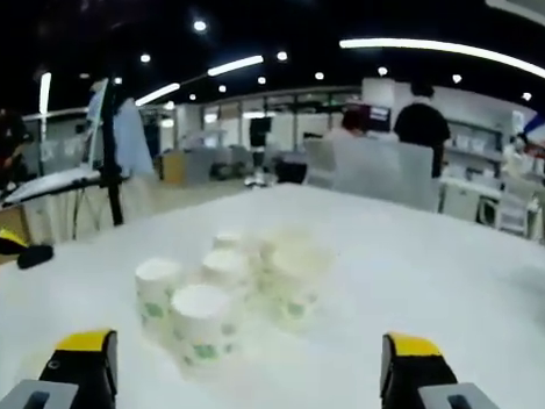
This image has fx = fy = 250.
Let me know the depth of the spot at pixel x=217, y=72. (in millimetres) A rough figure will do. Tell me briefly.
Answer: The spot at pixel x=217, y=72 lies at roughly 4427mm from the camera.
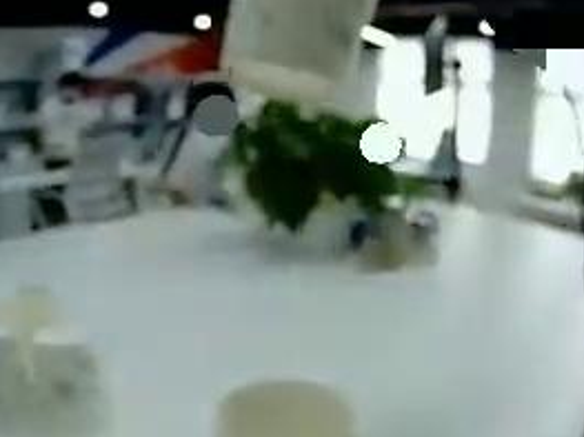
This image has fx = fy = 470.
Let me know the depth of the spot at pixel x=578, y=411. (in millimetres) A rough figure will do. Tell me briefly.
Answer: The spot at pixel x=578, y=411 lies at roughly 393mm from the camera.
